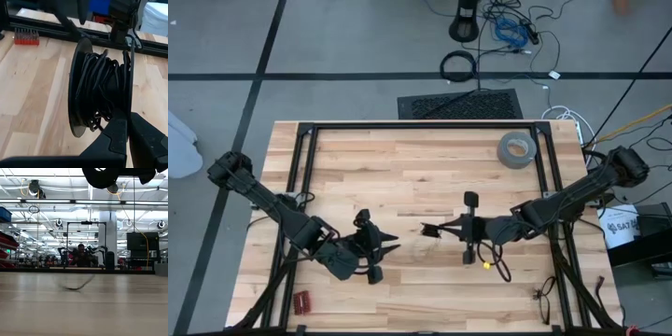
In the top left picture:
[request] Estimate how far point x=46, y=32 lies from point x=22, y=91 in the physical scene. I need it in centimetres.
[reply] 24.8
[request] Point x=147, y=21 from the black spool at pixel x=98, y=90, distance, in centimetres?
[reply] 170.6
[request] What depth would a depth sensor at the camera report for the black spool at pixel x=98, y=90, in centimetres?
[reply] 11.0
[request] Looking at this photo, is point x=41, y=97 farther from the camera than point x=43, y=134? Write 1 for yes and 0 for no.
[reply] 1
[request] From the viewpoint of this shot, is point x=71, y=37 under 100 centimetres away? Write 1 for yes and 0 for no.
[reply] 1
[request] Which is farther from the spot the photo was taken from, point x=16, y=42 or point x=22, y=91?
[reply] point x=16, y=42
